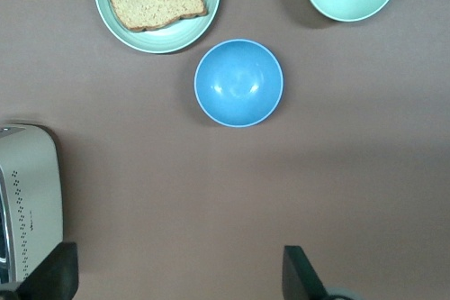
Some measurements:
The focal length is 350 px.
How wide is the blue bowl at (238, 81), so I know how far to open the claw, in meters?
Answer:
Close to 0.137 meters.
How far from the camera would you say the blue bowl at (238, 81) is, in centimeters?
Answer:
I'd say 57.6 centimeters.
